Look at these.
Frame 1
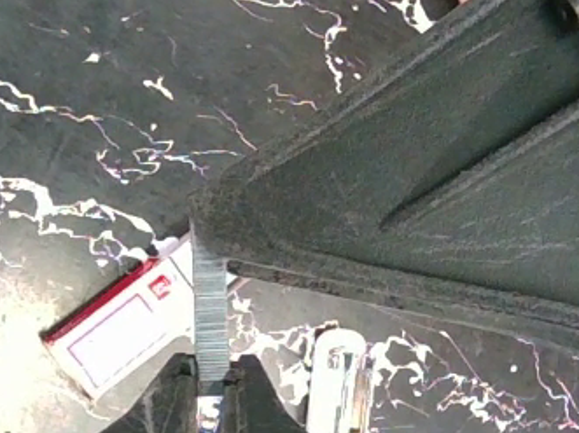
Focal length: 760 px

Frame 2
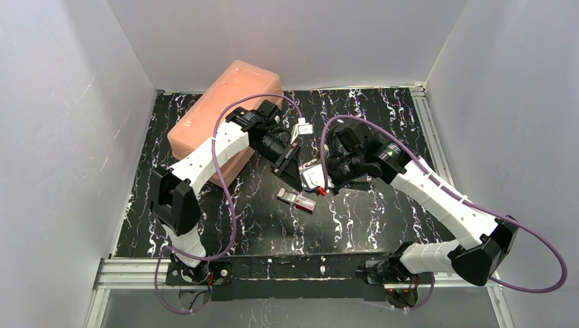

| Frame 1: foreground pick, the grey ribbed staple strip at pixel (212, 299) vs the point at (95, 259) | The grey ribbed staple strip at pixel (212, 299). |
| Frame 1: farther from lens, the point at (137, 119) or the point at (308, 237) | The point at (137, 119). |
